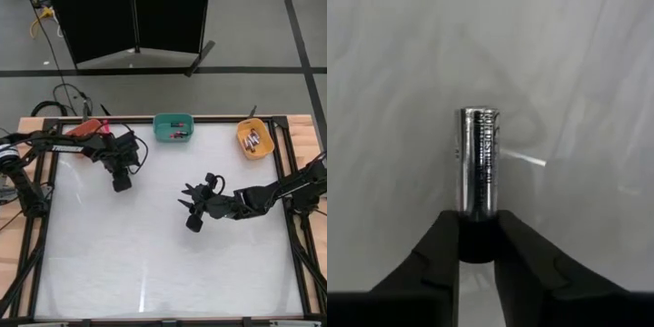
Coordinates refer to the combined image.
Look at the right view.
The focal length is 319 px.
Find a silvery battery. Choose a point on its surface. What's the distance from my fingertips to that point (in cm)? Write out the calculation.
Where the fingertips would meet: pixel (474, 226), depth ≈ 11.0 cm
Silvery battery: pixel (479, 173), depth ≈ 9.6 cm
Forward = object depth - fingertip depth = 9.6 - 11.0 = -1.4 cm
Right of the fingertips ≈ 0.0 cm
Down from the fingertips ≈ -1.8 cm
Distance = sqrt(forward^2 + right^2 + down^2) = sqrt((-1.4)^2 + 0.0^2 + (-1.8)^2) = 2.3 cm
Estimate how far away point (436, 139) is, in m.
0.111
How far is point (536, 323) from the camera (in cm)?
6.5
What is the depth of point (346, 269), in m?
0.118
